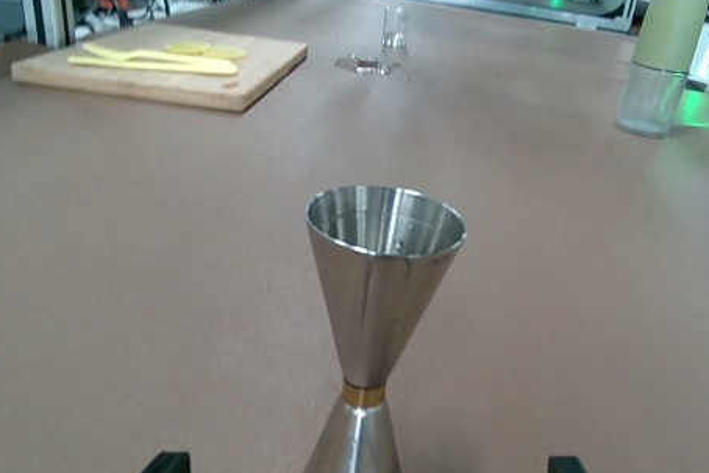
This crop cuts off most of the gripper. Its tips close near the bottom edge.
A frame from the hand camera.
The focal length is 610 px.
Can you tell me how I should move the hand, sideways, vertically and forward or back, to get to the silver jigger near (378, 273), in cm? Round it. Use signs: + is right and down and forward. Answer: (0, -5, 0)
